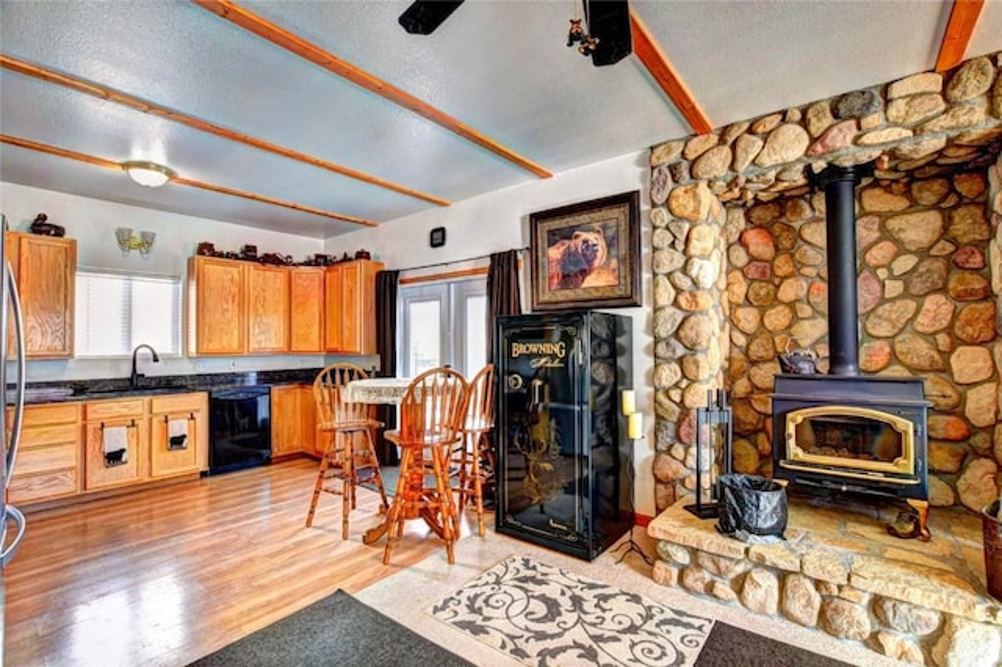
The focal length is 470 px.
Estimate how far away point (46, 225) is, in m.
4.082
